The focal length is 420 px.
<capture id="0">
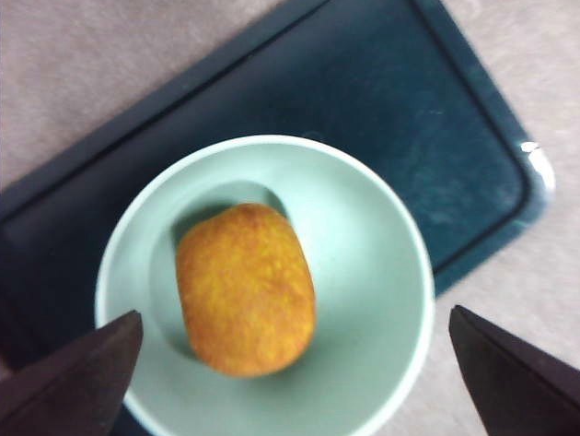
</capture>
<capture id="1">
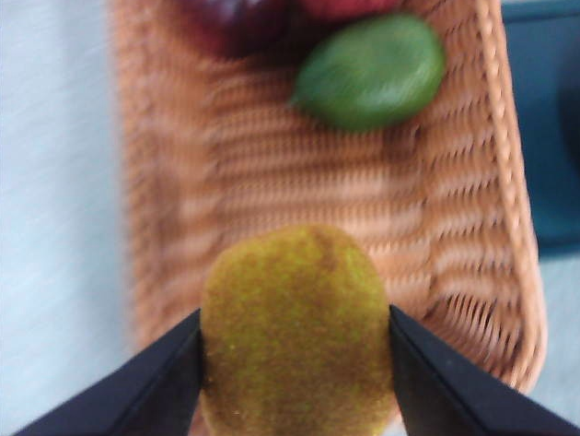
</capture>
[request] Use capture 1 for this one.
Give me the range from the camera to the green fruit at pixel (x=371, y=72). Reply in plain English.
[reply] Depth: 21.8 centimetres.
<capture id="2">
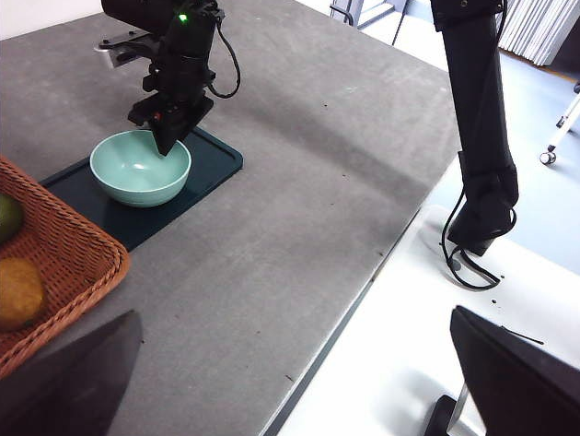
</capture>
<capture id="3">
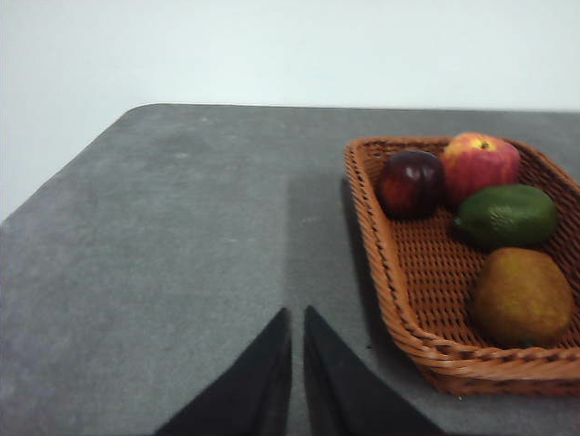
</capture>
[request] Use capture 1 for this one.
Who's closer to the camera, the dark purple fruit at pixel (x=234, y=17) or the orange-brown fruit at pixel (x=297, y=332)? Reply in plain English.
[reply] The orange-brown fruit.
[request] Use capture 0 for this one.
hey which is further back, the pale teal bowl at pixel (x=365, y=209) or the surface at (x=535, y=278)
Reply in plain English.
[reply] the surface at (x=535, y=278)
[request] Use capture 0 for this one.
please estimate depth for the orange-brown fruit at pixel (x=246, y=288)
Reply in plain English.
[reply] That's 16.1 centimetres.
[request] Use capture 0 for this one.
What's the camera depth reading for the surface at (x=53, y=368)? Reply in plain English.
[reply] Depth: 9.0 centimetres.
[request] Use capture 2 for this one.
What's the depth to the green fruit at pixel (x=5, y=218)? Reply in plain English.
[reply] I'd say 45.6 centimetres.
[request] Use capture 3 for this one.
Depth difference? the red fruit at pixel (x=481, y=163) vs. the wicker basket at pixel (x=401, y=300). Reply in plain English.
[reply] It's 13.4 centimetres deeper.
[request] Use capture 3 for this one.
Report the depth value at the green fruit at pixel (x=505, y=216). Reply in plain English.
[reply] It's 33.5 centimetres away.
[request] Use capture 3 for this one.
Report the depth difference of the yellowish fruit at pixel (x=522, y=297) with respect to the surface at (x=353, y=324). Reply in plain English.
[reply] That's about -5.0 centimetres.
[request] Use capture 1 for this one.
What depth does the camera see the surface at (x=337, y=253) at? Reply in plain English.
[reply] Estimated at 11.1 centimetres.
